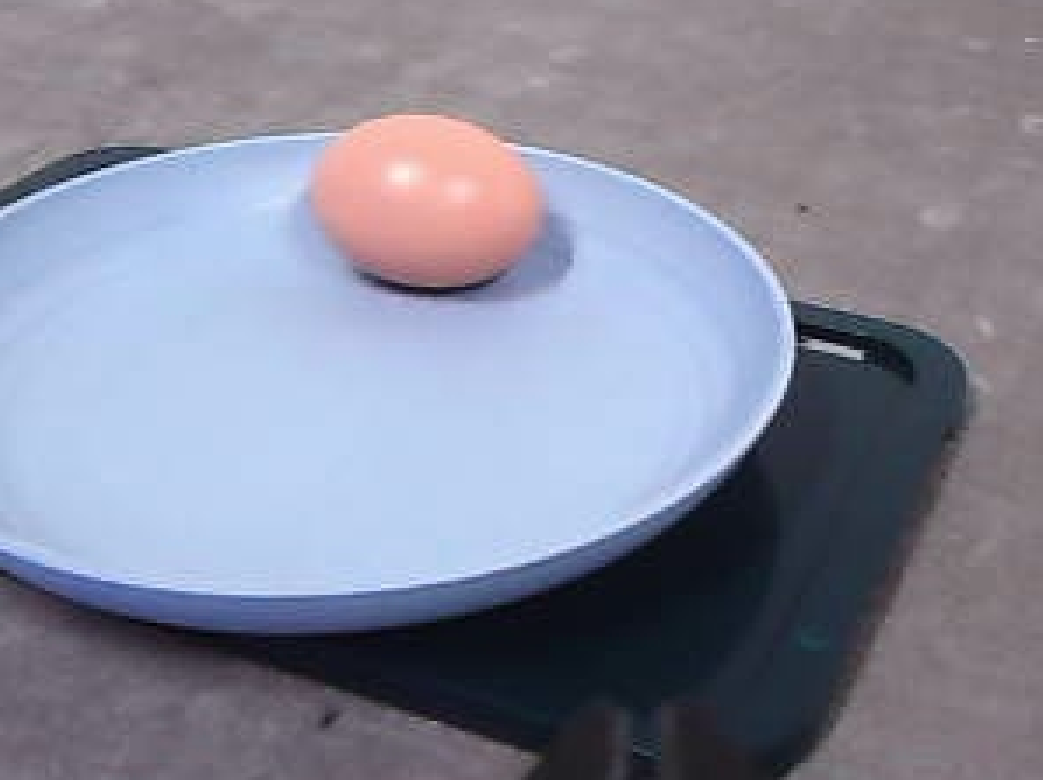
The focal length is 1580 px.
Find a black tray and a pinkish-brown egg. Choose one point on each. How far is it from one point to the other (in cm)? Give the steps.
Black tray: at (740, 613), depth ~ 31.1 cm
Pinkish-brown egg: at (432, 204), depth ~ 38.4 cm
Offset across the image ~ 11.3 cm
Depth offset = 38.4 - 31.1 = 7.3 cm
Distance = sqrt(offset across the image**2 + depth offset**2) = sqrt(11.3**2 + 7.3**2) = 13.5 cm
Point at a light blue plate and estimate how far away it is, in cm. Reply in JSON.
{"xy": [134, 386], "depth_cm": 36.4}
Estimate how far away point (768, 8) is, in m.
0.624
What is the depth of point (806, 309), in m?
0.411
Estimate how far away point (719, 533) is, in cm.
33.3
